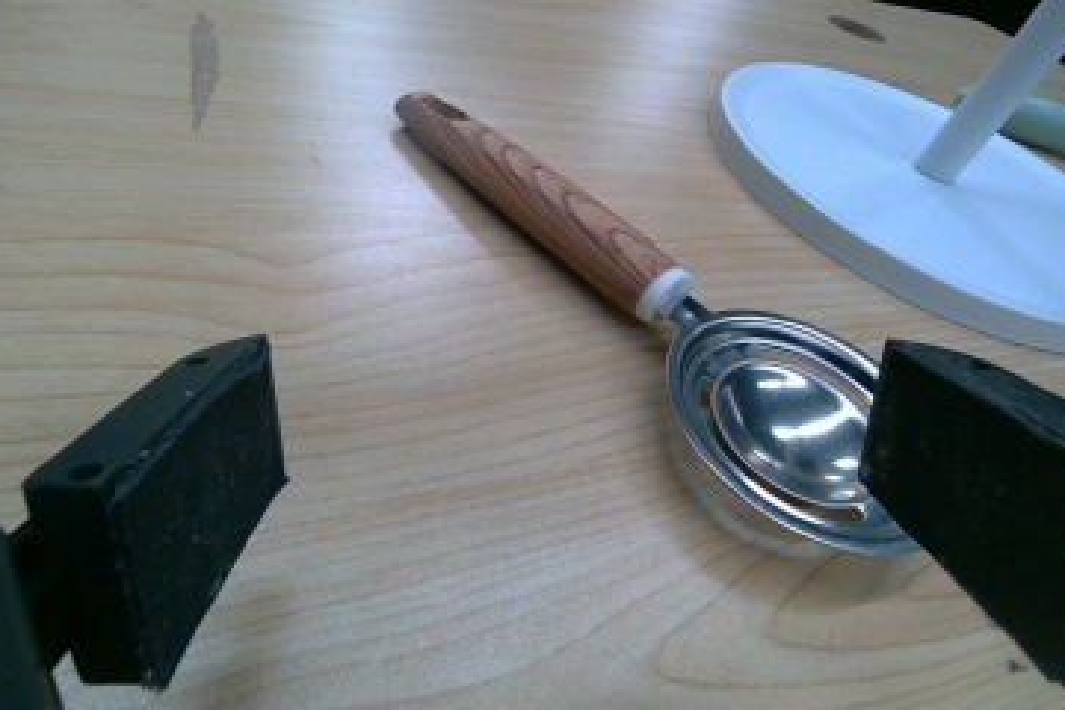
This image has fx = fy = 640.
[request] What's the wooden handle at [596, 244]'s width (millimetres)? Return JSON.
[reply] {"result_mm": 18}
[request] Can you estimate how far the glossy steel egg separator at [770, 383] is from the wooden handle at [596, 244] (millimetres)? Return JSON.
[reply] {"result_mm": 59}
